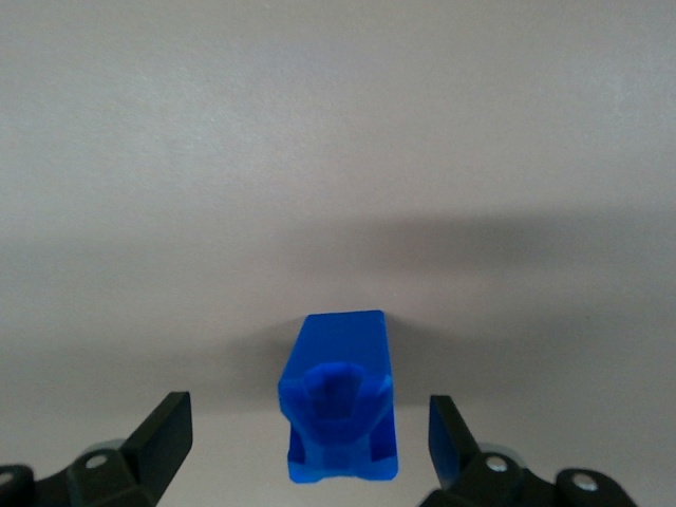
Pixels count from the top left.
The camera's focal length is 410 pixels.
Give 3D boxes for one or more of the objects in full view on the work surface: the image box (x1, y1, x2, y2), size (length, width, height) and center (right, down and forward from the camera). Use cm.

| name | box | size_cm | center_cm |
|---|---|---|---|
| blue plastic block | [278, 311, 398, 483] | [4.5, 4.4, 8.6] | [0.3, 6.1, 19.6] |

